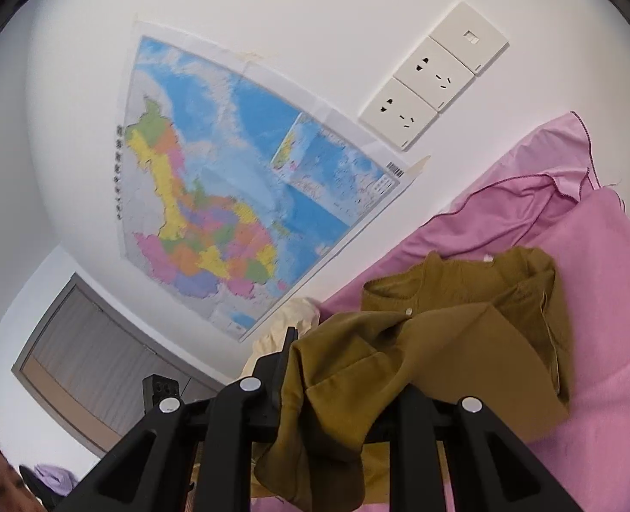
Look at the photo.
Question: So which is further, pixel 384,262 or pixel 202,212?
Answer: pixel 202,212

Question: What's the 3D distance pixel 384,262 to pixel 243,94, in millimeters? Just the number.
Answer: 378

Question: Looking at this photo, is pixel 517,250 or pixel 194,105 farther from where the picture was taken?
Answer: pixel 194,105

